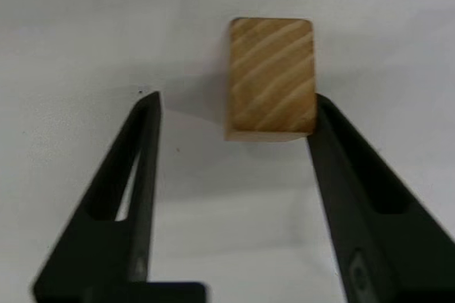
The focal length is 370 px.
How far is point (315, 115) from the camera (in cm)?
11.5
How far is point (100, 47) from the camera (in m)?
0.121
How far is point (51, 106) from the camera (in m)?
0.135
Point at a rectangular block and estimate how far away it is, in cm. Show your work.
Pixel: (272, 103)
Edges: (229, 79), (314, 79)
Span in pixels = 314 - 229 = 85 px
Physical span ~ 2.6 cm
Distance = focal length * physical span / span in pixels = 370 * 2.6 / 85 = 11.3 cm
